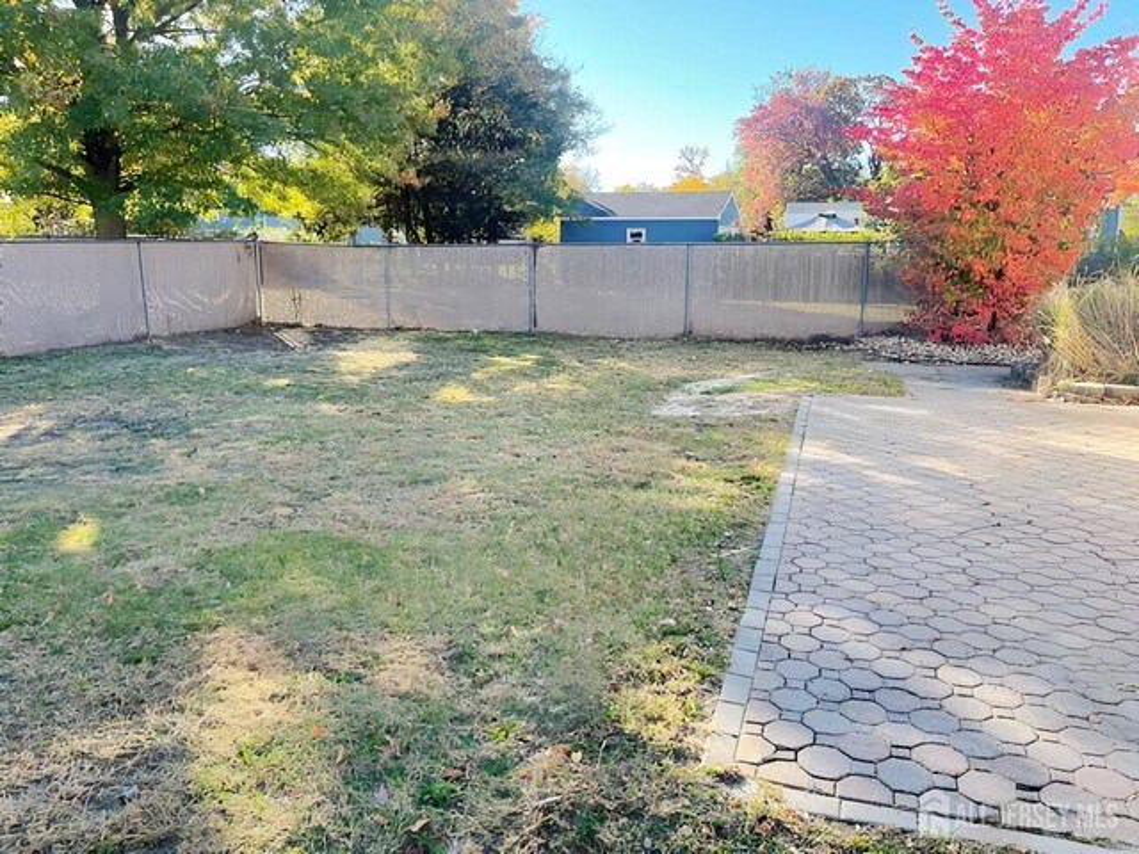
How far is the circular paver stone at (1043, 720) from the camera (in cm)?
250.3
